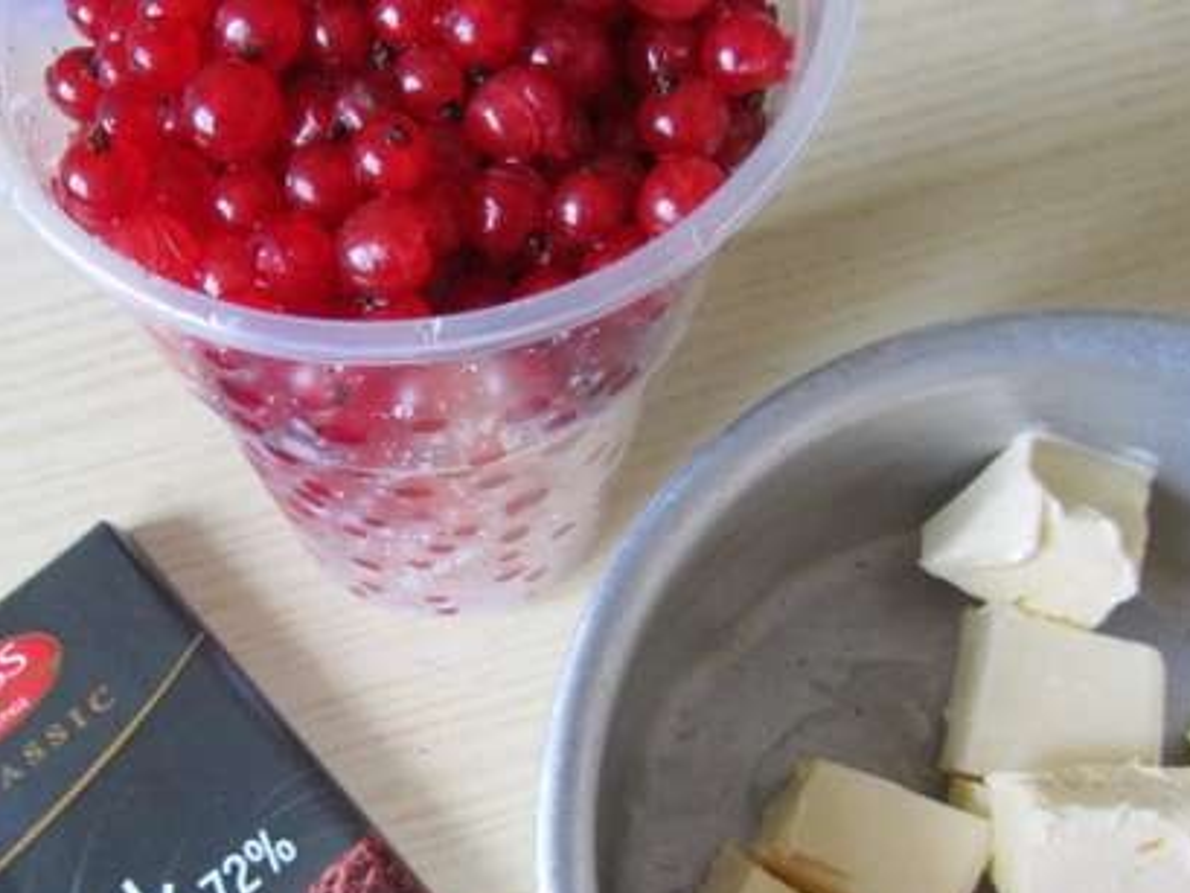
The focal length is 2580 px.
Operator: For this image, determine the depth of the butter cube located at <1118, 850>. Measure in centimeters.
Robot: about 33 cm
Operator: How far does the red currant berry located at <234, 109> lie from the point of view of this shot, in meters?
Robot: about 0.30 m
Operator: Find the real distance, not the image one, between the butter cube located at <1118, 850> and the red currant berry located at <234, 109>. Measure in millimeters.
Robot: about 143 mm
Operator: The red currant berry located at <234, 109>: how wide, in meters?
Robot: about 0.01 m
